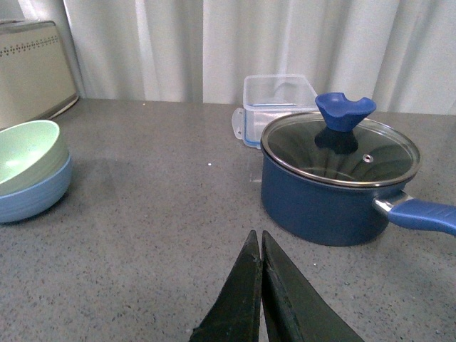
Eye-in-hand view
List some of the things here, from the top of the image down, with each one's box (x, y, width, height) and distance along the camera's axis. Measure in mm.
1. beige toaster: [0, 20, 78, 110], 569 mm
2. clear plastic container: [232, 74, 86, 74], 670 mm
3. blue pot: [261, 114, 195, 132], 269 mm
4. light green bowl: [0, 120, 68, 76], 391 mm
5. blue bowl: [0, 156, 73, 68], 321 mm

